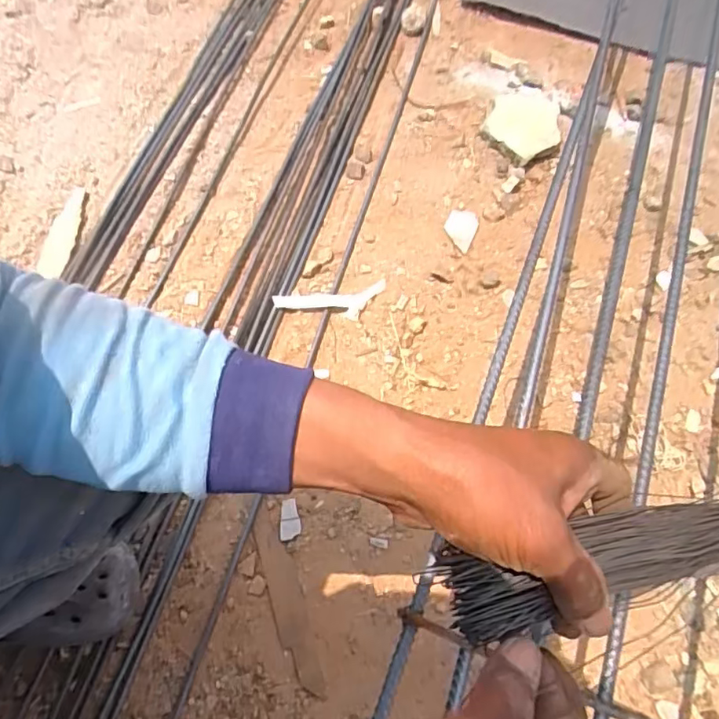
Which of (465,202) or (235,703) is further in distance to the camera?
(465,202)

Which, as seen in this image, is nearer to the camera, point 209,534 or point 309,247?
point 209,534

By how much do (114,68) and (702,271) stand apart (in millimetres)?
900

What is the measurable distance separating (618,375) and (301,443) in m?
0.56

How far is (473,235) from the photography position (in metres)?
0.77

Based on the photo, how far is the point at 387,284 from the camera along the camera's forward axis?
738 millimetres

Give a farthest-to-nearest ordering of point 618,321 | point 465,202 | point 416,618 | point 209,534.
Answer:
point 465,202, point 618,321, point 209,534, point 416,618

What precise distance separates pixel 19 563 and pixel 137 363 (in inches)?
6.46

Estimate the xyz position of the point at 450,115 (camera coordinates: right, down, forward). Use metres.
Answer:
(0.142, -0.378, 0.866)

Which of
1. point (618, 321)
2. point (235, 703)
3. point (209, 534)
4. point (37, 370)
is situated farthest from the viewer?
point (618, 321)

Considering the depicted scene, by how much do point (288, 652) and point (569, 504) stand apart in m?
0.41

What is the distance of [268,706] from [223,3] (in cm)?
102.4

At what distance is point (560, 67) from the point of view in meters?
0.91

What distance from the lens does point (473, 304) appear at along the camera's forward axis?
73.1 cm

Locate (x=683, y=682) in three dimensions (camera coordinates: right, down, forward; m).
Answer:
(0.323, 0.322, 0.556)

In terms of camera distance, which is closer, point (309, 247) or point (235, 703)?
point (235, 703)

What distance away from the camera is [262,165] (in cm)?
80.7

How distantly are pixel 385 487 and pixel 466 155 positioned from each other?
2.301ft

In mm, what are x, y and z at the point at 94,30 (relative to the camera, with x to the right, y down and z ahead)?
(-417, -518, 878)

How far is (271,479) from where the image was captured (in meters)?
0.26

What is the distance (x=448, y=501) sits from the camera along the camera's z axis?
23.9cm

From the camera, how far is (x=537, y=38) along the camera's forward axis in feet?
3.13

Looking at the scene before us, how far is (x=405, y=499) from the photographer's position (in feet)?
0.83
